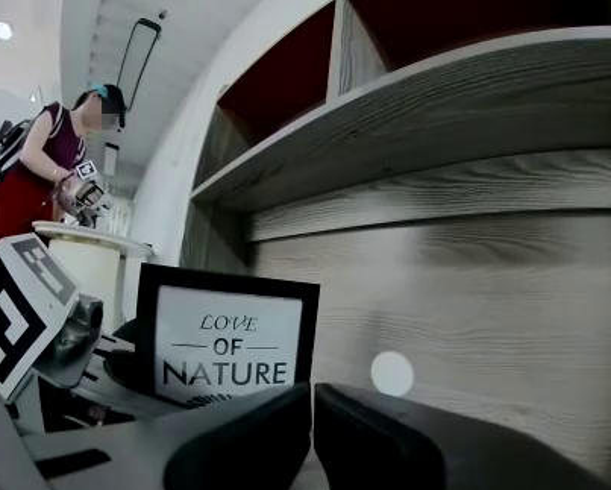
### Estimate how far from the lens point (194, 372) is.
Point (194, 372) has a depth from the camera of 0.166 m.

### How far off is point (425, 149) from point (225, 140)?
From point (225, 140) to point (425, 149) it is 0.386 m.

### Nearer to camera: point (350, 320), or point (217, 393)?
Depth-wise, of point (350, 320) and point (217, 393), the nearer is point (217, 393).

### What's the z-distance of point (425, 149) from the camera?
The range from the camera to point (425, 149) is 0.191 m.

